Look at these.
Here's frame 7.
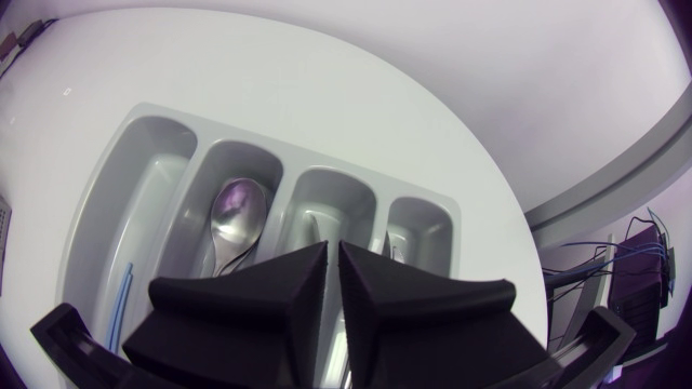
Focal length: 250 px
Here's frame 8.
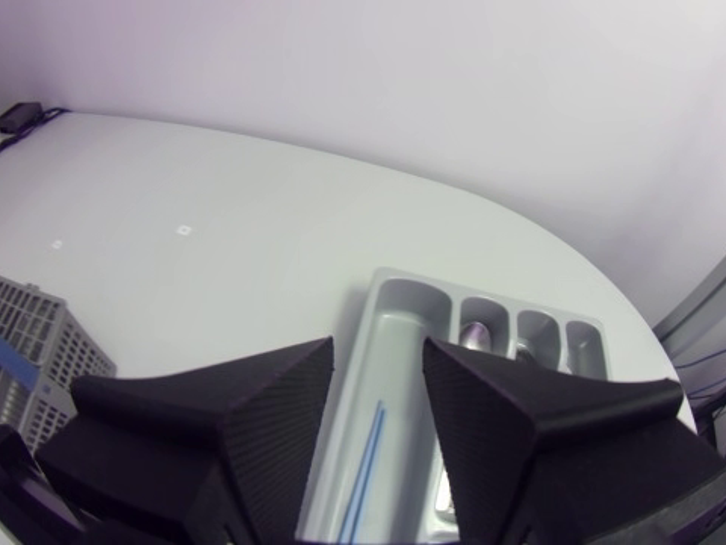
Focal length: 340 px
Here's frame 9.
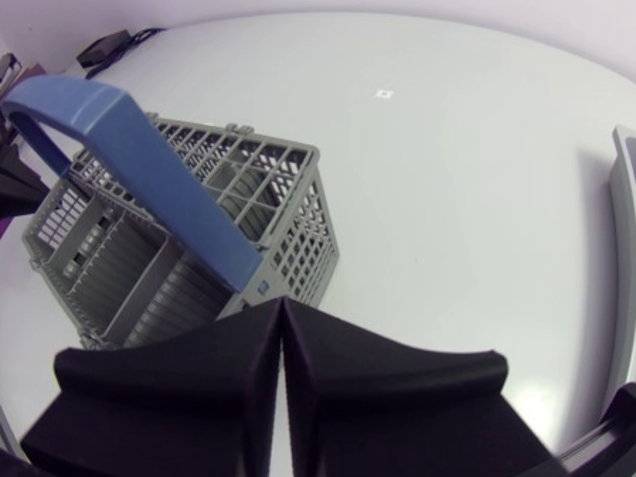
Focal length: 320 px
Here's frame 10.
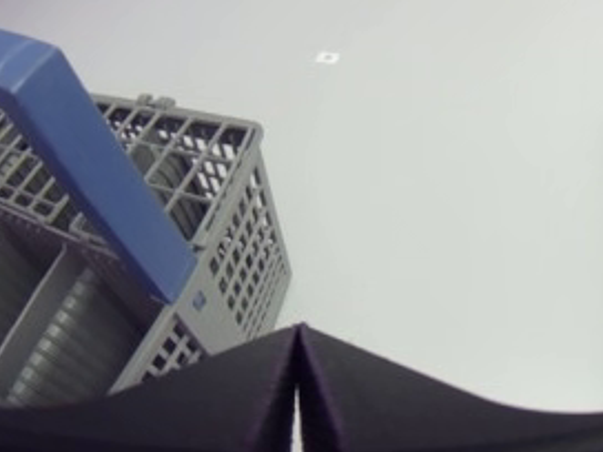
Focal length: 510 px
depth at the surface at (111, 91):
43 cm
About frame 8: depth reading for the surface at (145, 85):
57 cm
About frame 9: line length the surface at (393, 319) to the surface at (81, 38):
154 cm
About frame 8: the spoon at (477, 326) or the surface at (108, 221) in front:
the spoon at (477, 326)
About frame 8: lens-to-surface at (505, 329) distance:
33 cm
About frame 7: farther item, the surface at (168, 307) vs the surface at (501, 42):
the surface at (501, 42)
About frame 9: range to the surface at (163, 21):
71 cm
